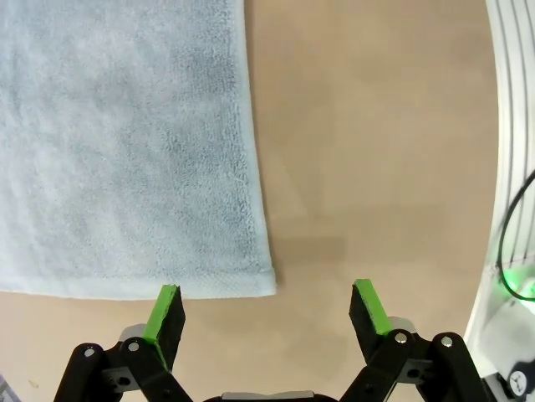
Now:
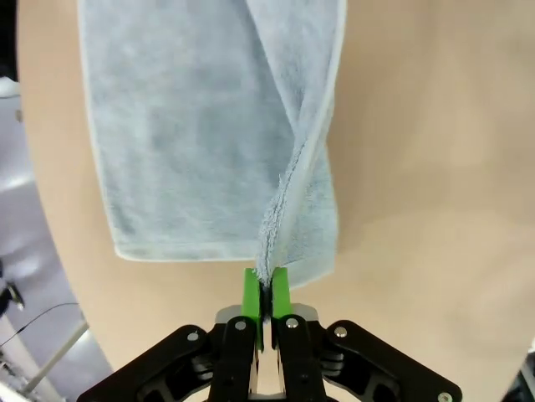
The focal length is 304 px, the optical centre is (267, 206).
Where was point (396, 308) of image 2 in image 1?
[220, 369]
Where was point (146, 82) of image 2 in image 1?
out of view
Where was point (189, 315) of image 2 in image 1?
[40, 351]
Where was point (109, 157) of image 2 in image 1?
out of view
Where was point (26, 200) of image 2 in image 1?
out of view
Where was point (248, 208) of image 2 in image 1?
[44, 255]
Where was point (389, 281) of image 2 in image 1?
[199, 341]
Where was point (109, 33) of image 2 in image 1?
out of view
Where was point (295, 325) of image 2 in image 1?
on the gripper
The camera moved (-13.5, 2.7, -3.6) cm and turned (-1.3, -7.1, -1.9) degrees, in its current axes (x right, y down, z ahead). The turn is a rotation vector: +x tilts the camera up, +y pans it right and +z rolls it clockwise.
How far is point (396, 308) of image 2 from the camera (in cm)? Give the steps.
Same point in image 1: (220, 369)
Lens distortion: too large to triangulate
Depth by eye ~ 25.6 cm
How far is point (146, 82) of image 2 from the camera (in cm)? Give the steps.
Same point in image 1: out of view, so can't triangulate
Depth by eye ~ 22.6 cm
